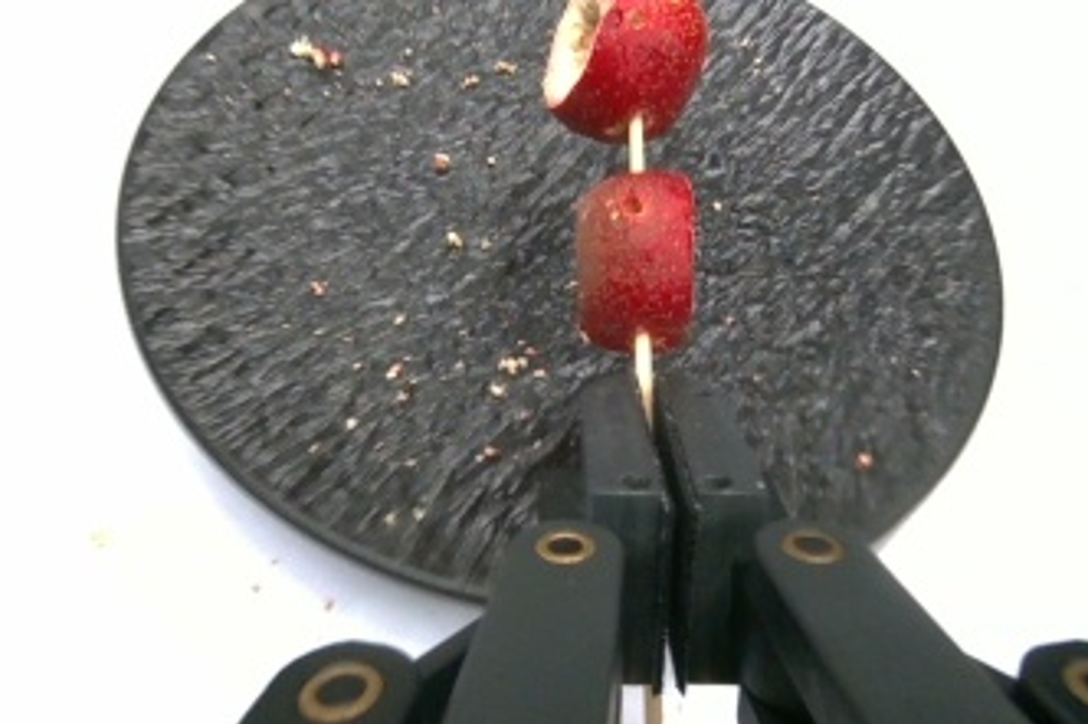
Ranking the red fruit chunk at column 634, row 237 and the black textured plate by depth, the farther comes out as the black textured plate.
Side to side, the width of the red fruit chunk at column 634, row 237 is about 1.7 cm.
In real life, the red fruit chunk at column 634, row 237 is about 2.3 cm long.
